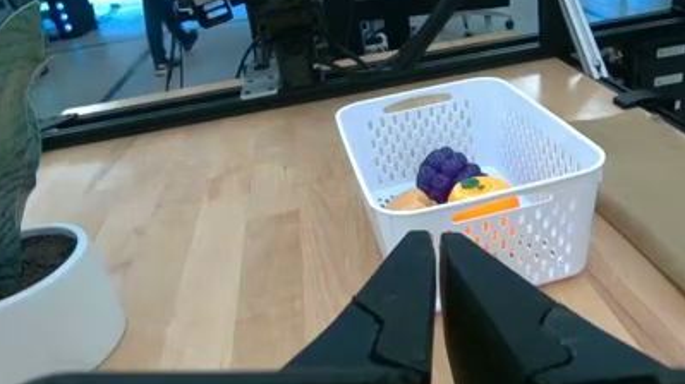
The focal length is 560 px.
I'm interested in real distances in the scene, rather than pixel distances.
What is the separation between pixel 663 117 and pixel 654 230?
221 mm

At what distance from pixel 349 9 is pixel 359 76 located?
13.21 inches

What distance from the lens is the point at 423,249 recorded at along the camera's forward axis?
97 millimetres

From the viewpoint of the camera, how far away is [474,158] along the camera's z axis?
48.7 cm

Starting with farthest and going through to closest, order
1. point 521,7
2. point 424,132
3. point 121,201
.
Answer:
point 521,7 > point 121,201 > point 424,132

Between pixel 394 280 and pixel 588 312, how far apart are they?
0.291 metres

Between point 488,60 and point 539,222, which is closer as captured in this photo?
point 539,222

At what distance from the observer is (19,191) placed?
0.336 m

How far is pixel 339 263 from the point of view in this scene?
1.394 feet

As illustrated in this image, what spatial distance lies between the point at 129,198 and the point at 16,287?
0.242 metres

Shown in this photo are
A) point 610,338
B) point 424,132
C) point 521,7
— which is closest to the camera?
point 610,338

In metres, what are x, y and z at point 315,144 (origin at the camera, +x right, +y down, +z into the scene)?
(-0.029, -0.053, 0.625)

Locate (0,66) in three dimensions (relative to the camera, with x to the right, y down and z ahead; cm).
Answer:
(-16.9, -6.3, 28.7)

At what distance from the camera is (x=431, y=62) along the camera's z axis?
750mm

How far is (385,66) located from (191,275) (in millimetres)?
423

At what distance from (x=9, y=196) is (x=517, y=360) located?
1.113 feet

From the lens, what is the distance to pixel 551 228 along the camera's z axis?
329mm

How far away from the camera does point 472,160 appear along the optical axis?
487mm

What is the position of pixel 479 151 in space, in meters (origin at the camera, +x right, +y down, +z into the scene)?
(0.122, -0.036, 0.481)

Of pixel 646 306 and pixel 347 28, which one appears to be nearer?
pixel 646 306

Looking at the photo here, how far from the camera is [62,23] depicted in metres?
4.161

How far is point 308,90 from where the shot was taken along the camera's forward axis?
74.5cm

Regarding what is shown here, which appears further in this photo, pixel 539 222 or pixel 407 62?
pixel 407 62
